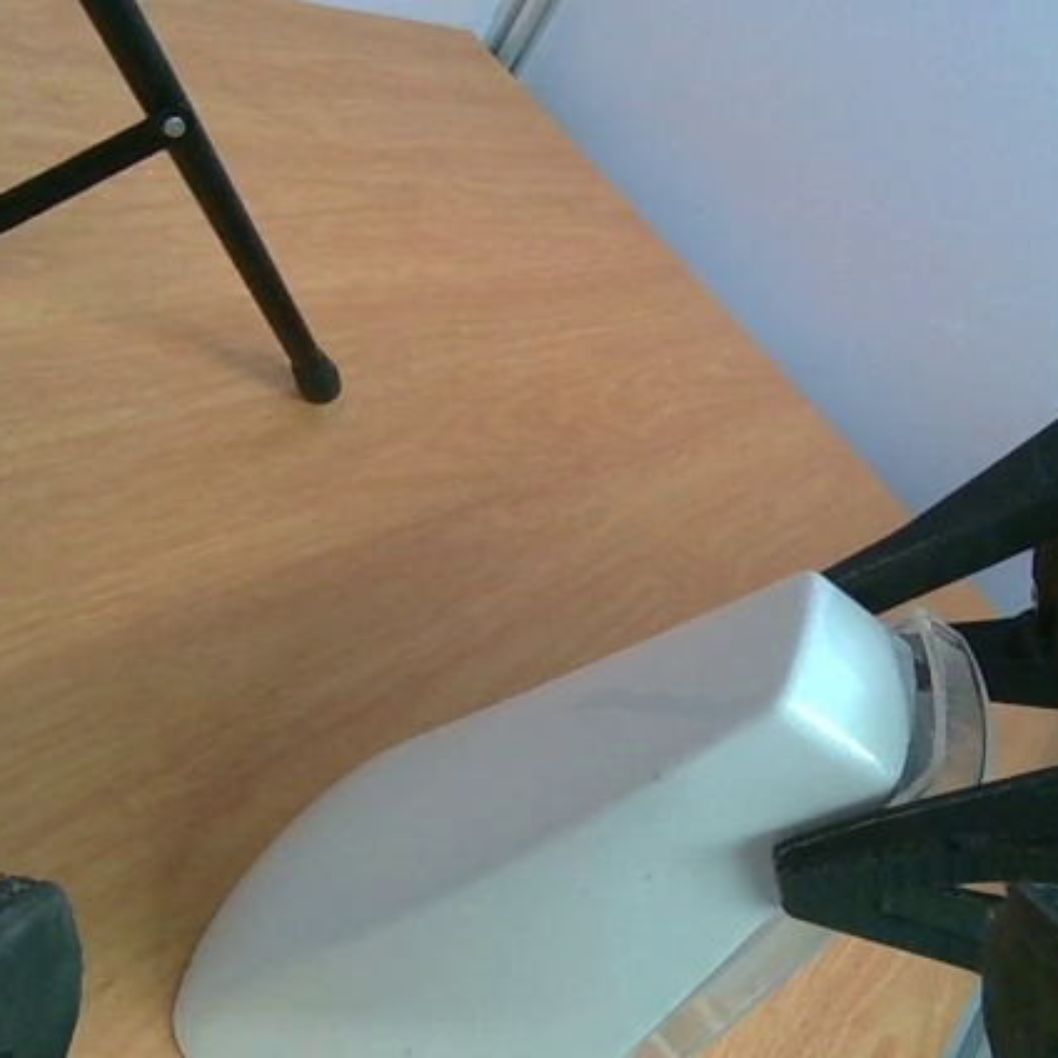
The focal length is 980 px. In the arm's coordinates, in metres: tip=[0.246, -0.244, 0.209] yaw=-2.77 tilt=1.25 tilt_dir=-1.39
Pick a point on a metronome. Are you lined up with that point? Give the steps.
Metronome: at (532, 874)
Spot straight below the gripper: below the image
Gap right in the image ≈ 0.036 m
Gap up in the image ≈ 0.043 m
Image right, in the arm's axes = (cos(yaw), sin(yaw)) = (cos(-2.77), sin(-2.77)) = (-0.932, -0.363)
Image up, in the arm's axes = (-sin(yaw), cos(yaw)) = (0.363, -0.932)
Move = gap right * image right + gap up * image up = 0.036 * (-0.932, -0.363) + 0.043 * (0.363, -0.932) = (-0.018, -0.053) m
New position = tip + move = (0.246, -0.244) + (-0.018, -0.053) = (0.228, -0.297) m
Distance to move = sqrt((-0.018)^2 + (-0.053)^2) = 0.056 m
Lined up (within 0.02 m)? 0.056 >= 0.02, so no
